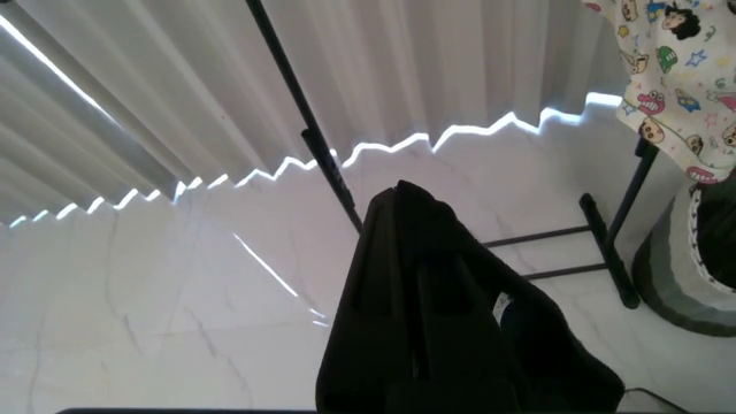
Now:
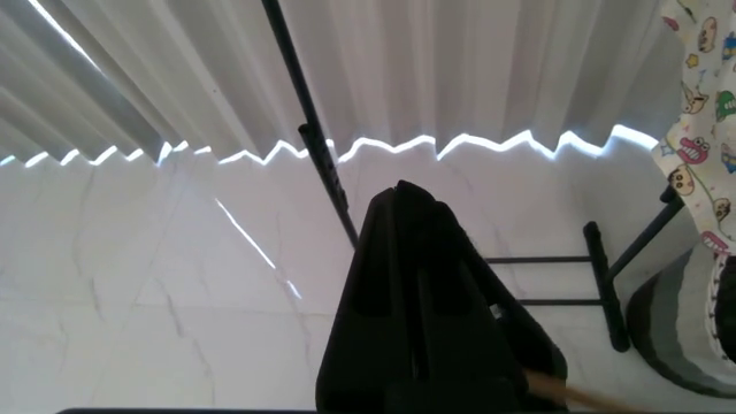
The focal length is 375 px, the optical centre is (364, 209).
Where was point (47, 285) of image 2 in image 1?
[85, 327]
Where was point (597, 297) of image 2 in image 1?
[602, 261]
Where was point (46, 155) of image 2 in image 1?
[74, 206]
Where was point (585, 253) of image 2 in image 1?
[584, 223]
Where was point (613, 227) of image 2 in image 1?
[605, 194]
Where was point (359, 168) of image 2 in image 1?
[361, 172]
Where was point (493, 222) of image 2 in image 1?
[494, 207]
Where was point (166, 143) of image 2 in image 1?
[180, 182]
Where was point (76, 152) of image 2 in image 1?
[101, 199]
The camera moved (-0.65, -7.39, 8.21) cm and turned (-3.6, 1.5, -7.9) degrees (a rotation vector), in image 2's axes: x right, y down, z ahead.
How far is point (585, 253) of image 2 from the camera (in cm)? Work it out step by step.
Same point in image 1: (584, 223)
Lens distortion: small
With the camera's turn undone = (584, 223) rotated by (3.6, -1.5, 7.9) degrees = (568, 228)
Parallax in y = 228 - 253 = -25 px
Pixels from centre = 228 - 209 = 19 px
Depth = (focal length * move down - pixels from centre * move ahead) / parallax = (375 * (-7.39) - 19 * 8.21) / (-25) = (-2771.25 - 155.99) / (-25) = -2927.24 / (-25) = 117.1 cm
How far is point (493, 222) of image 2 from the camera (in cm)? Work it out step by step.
Same point in image 1: (494, 207)
Lens distortion: small
With the camera's turn undone = (494, 207) rotated by (3.6, -1.5, 7.9) degrees = (484, 201)
Parallax in y = 201 - 222 = -21 px
Pixels from centre = 201 - 209 = -8 px
Depth = (focal length * move down - pixels from centre * move ahead) / parallax = (375 * (-7.39) - (-8) * 8.21) / (-21) = (-2771.25 - (-65.68)) / (-21) = -2705.57 / (-21) = 128.8 cm
